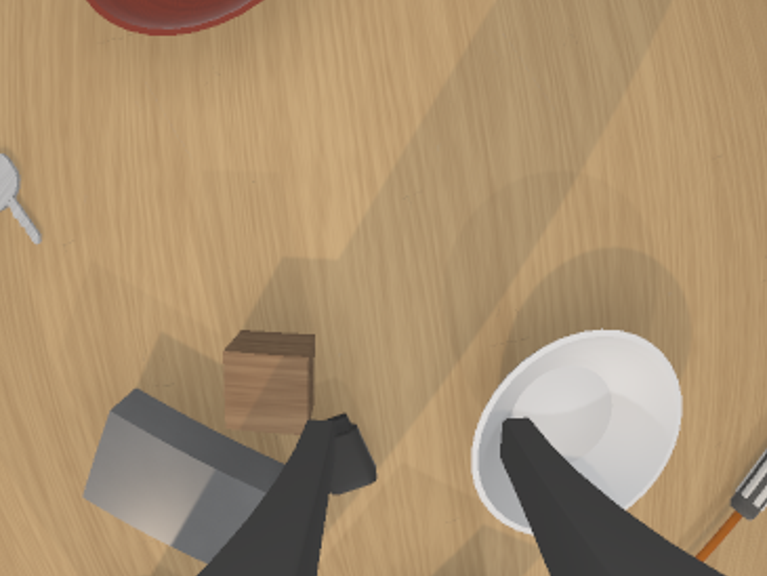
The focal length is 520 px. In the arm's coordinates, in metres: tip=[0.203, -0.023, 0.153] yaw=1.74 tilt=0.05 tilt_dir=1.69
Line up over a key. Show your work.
Key: at (5, 190)
Spot straight below the gripper: (389, 327)
Offset right in the image ≈ -0.198 m
Offset up in the image ≈ 0.062 m
Image right, in the arm's axes = (cos(yaw), sin(yaw)) = (cos(1.74), sin(1.74)) = (-0.168, 0.986)
Image up, in the arm's axes = (-sin(yaw), cos(yaw)) = (-0.986, -0.168)
Move = offset right × image right + offset up × image up = -0.198 × (-0.168, 0.986) + 0.062 × (-0.986, -0.168) = (-0.028, -0.206) m
Goal = tip + move = (0.203, -0.023) + (-0.028, -0.206) = (0.175, -0.229) m
Distance to move = √((-0.028)² + (-0.206)²) = 0.208 m
Lined up already (within 0.02 m)? 0.208 ≥ 0.02, so no
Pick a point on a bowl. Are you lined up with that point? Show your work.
Bowl: at (585, 417)
Spot straight below the gripper: (389, 327)
Offset right in the image ≈ 0.100 m
Offset up in the image ≈ -0.050 m
Image right, in the arm's axes = (cos(yaw), sin(yaw)) = (cos(1.74), sin(1.74)) = (-0.168, 0.986)
Image up, in the arm's axes = (-sin(yaw), cos(yaw)) = (-0.986, -0.168)
Move = offset right × image right + offset up × image up = 0.100 × (-0.168, 0.986) + (-0.050) × (-0.986, -0.168) = (0.033, 0.107) m
Goal = tip + move = (0.203, -0.023) + (0.033, 0.107) = (0.236, 0.084) m
Distance to move = √(0.033² + 0.107²) = 0.112 m
Lined up (within 0.02 m)? 0.112 ≥ 0.02, so no
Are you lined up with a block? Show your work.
Block: at (270, 381)
Spot straight below the gripper: (389, 327)
Offset right in the image ≈ -0.049 m
Offset up in the image ≈ -0.014 m
Image right, in the arm's axes = (cos(yaw), sin(yaw)) = (cos(1.74), sin(1.74)) = (-0.168, 0.986)
Image up, in the arm's axes = (-sin(yaw), cos(yaw)) = (-0.986, -0.168)
Move = offset right × image right + offset up × image up = -0.049 × (-0.168, 0.986) + (-0.014) × (-0.986, -0.168) = (0.022, -0.046) m
Goal = tip + move = (0.203, -0.023) + (0.022, -0.046) = (0.225, -0.069) m
Distance to move = √(0.022² + (-0.046)²) = 0.051 m
Lined up (within 0.02 m)? 0.051 ≥ 0.02, so no
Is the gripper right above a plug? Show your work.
Plug: at (349, 459)
Spot straight below the gripper: (389, 327)
Offset right in the image ≈ -0.018 m
Offset up in the image ≈ -0.062 m
Image right, in the arm's axes = (cos(yaw), sin(yaw)) = (cos(1.74), sin(1.74)) = (-0.168, 0.986)
Image up, in the arm's axes = (-sin(yaw), cos(yaw)) = (-0.986, -0.168)
Move = offset right × image right + offset up × image up = -0.018 × (-0.168, 0.986) + (-0.062) × (-0.986, -0.168) = (0.064, -0.007) m
Goal = tip + move = (0.203, -0.023) + (0.064, -0.007) = (0.267, -0.030) m
Distance to move = √(0.064² + (-0.007)²) = 0.064 m
Lined up (within 0.02 m)? 0.064 ≥ 0.02, so no
